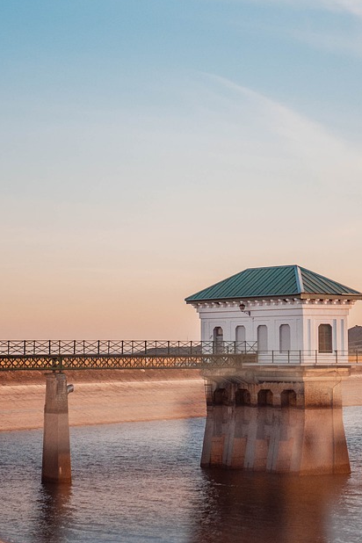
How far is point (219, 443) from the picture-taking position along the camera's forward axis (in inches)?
2374

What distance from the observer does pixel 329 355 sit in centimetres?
5806

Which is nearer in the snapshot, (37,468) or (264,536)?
(264,536)

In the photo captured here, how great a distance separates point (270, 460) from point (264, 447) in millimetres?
977

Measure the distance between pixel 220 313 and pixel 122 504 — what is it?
18.2 metres

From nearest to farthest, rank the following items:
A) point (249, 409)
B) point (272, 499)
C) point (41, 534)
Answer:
1. point (41, 534)
2. point (272, 499)
3. point (249, 409)

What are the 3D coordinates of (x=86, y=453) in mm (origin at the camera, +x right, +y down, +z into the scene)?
(-6922, 13343, 69310)

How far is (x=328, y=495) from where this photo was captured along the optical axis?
167ft

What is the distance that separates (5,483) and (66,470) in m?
3.85

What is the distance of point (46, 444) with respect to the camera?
5338 cm

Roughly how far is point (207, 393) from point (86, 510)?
1649 centimetres

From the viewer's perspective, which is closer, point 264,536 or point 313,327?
point 264,536

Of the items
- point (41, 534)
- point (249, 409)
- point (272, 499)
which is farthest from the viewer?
point (249, 409)

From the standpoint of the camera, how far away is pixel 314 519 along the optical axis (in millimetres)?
44634

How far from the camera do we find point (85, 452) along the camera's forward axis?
69.9 meters

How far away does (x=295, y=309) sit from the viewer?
57724mm

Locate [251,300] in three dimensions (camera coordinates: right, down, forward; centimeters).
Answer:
(460, 192, 6025)

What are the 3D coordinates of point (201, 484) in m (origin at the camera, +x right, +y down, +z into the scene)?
(1.21, 12.31, 54.82)

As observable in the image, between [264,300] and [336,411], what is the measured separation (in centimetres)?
816

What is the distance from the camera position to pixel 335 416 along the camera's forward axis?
188ft

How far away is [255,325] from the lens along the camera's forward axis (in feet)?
199

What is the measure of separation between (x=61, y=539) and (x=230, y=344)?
24709 mm
